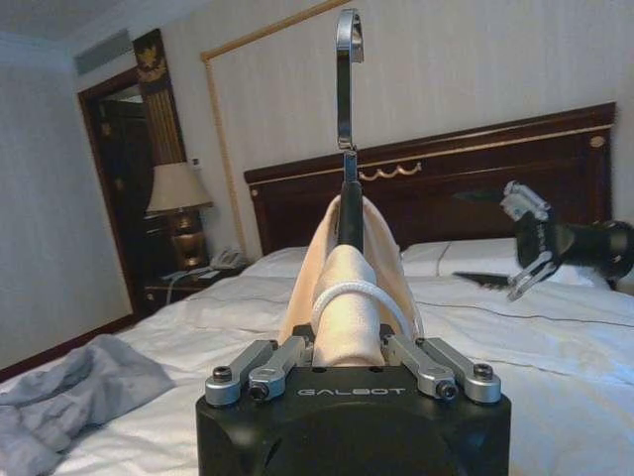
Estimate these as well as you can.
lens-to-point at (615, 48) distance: 5 ft
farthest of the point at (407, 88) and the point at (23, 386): The point at (407, 88)
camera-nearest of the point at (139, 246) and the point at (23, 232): The point at (23, 232)
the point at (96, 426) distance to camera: 3 ft
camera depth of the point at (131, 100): 11 ft
